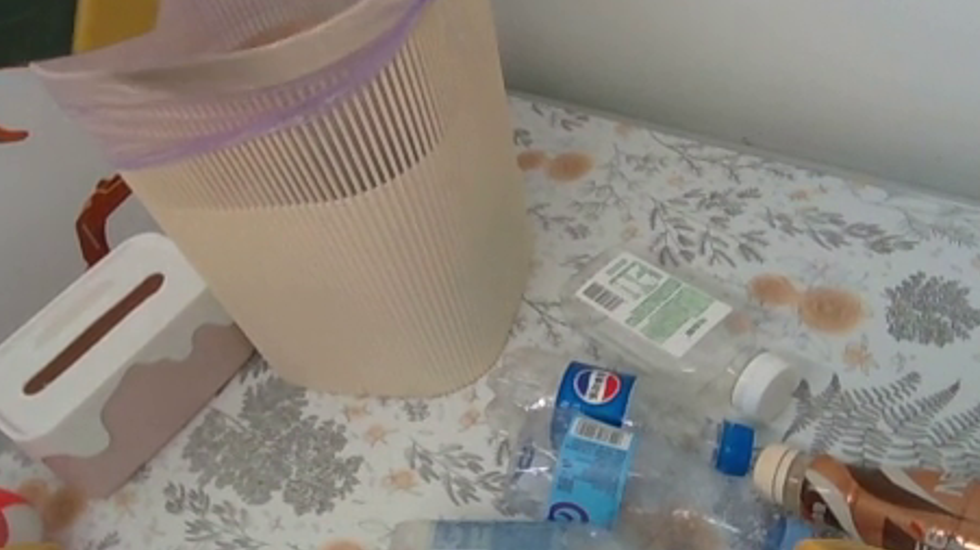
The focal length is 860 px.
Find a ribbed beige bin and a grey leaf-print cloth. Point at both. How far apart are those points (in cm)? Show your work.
Ribbed beige bin: at (357, 231), depth ≈ 49.9 cm
Grey leaf-print cloth: at (950, 329), depth ≈ 53.4 cm
Difference across the image ≈ 37.4 cm
Depth difference = 53.4 − 49.9 = 3.5 cm
Straight-line distance = √(difference across the image² + depth difference²) = √(37.4² + 3.5²) = 37.6 cm
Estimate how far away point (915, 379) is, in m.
0.517
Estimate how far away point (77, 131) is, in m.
0.746
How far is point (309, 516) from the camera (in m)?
0.574
